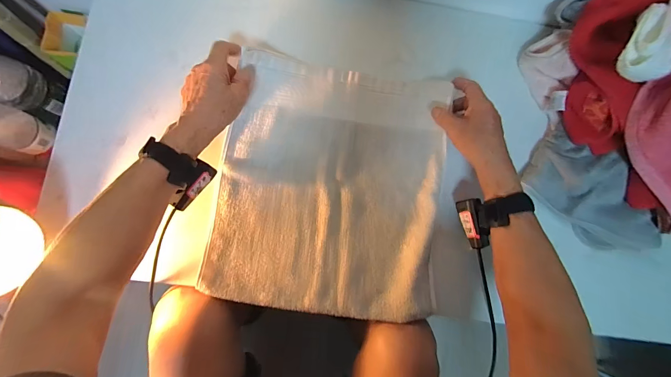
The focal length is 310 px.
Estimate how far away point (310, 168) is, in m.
0.443
